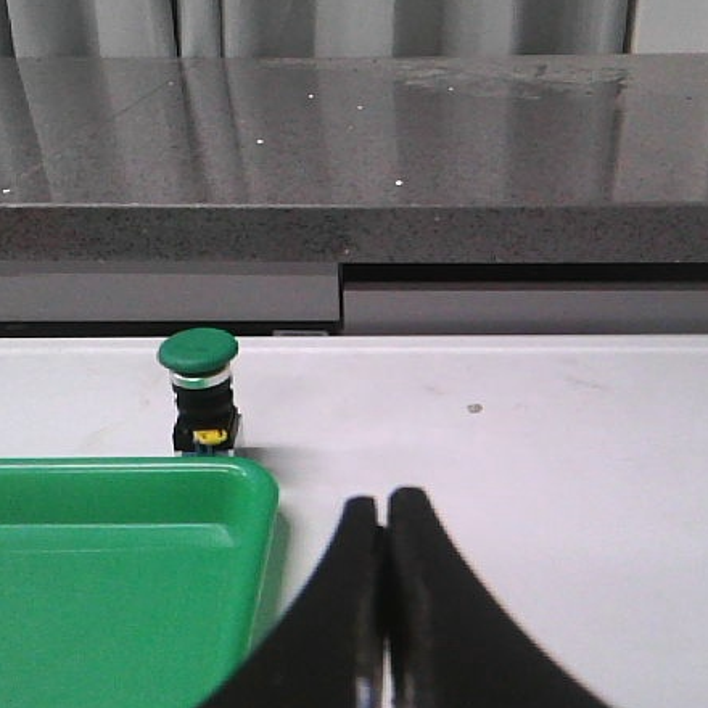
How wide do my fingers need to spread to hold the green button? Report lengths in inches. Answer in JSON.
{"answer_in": 1.5}
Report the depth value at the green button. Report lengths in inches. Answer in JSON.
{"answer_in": 15.1}
